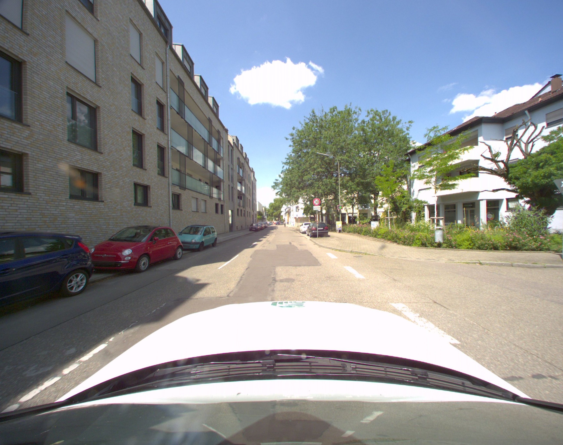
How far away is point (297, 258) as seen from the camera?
8.62 metres

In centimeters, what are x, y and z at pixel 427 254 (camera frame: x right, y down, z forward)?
(598, 137, 885)

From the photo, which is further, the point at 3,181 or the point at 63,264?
the point at 3,181

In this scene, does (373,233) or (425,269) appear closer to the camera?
(425,269)

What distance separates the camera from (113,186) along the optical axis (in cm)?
997

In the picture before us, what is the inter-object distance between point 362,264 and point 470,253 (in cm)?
493

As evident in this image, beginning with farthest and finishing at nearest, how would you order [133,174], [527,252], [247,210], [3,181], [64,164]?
[247,210] → [133,174] → [527,252] → [64,164] → [3,181]

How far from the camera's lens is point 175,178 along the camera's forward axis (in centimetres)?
1582

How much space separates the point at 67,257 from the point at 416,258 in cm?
1050

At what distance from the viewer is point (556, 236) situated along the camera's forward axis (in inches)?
344

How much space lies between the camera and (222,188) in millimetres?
27886

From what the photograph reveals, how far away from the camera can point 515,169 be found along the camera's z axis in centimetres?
1135

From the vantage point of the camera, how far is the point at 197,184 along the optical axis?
19.7 meters

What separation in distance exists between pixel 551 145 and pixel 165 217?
67.2 feet

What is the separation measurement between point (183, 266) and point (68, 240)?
345cm

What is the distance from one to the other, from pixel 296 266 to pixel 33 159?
9228 millimetres

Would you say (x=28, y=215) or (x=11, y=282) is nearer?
(x=11, y=282)

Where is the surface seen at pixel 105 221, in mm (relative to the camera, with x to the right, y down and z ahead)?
(-8063, 10, 9422)

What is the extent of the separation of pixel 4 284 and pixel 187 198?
1454 cm

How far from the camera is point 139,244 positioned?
7046 millimetres

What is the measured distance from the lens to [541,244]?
869 cm

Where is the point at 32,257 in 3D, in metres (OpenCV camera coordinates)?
(-4.75, 0.68, 3.97)

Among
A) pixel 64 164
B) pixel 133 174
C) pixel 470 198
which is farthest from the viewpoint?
pixel 470 198
